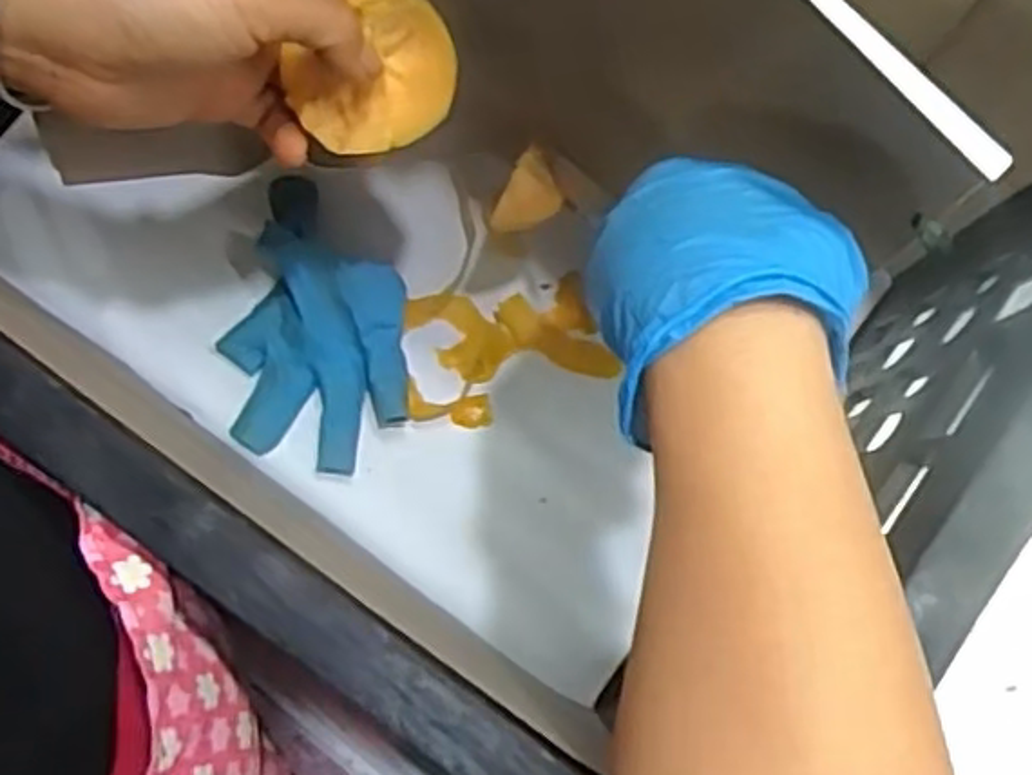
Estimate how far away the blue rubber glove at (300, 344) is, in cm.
53.0
